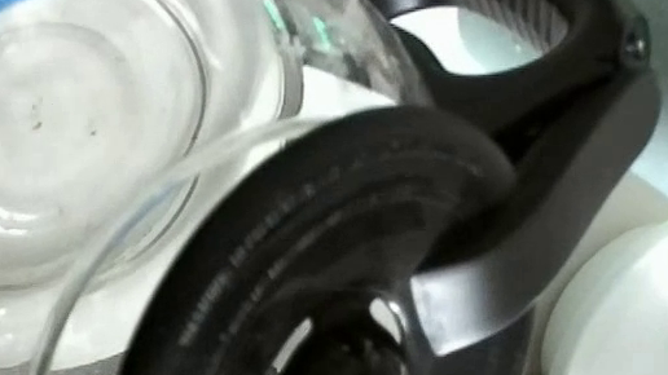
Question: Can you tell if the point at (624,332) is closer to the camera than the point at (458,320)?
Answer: no

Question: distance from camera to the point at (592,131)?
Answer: Roughly 19.9 cm.

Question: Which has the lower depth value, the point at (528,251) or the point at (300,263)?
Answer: The closer one is the point at (300,263).

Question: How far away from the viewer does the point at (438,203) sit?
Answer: Estimated at 16.9 cm.

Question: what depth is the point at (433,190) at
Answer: About 16.7 cm from the camera.

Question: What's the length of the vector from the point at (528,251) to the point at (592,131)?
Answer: Roughly 3.5 cm in a straight line.

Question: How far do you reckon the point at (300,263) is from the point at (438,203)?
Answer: I get 3.0 cm.

